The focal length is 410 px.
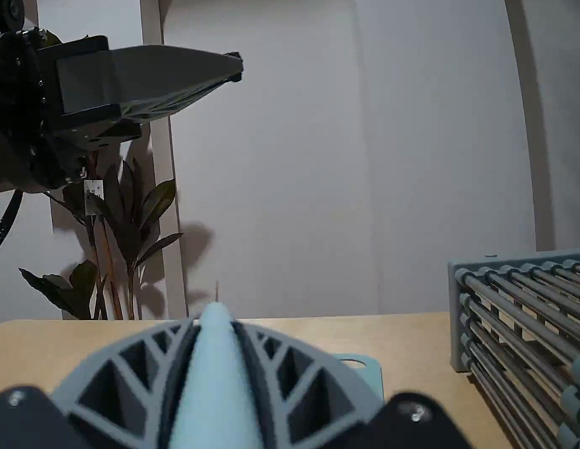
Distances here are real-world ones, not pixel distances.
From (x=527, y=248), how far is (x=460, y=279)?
1.245m

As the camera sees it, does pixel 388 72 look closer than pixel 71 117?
No

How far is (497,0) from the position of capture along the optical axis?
134.1 centimetres

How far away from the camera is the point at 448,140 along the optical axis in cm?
139.1

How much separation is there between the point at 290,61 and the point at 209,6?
43.2cm

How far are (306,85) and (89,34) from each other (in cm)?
90.5

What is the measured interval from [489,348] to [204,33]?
5.566 feet

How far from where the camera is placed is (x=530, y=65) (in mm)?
1522

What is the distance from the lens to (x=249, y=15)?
1.617 meters

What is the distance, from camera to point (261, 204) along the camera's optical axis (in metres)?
1.667

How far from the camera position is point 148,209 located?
1444 mm

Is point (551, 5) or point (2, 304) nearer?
point (551, 5)

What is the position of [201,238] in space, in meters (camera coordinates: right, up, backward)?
(-0.363, -0.063, -1.707)

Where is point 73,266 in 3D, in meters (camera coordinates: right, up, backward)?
(-0.881, -0.181, -1.573)

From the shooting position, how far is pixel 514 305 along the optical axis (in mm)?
233

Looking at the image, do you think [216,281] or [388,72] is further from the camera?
[216,281]

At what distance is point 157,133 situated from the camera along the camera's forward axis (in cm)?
155.2

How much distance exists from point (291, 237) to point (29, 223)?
1254mm

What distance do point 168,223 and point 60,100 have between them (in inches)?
60.22

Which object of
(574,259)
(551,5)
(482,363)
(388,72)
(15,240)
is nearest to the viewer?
(482,363)

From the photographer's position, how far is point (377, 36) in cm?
139.3

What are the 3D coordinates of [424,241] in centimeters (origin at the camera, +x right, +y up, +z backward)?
(44.8, -5.8, -141.9)

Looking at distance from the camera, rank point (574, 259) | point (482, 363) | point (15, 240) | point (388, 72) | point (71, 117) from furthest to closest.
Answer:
point (15, 240), point (388, 72), point (574, 259), point (482, 363), point (71, 117)
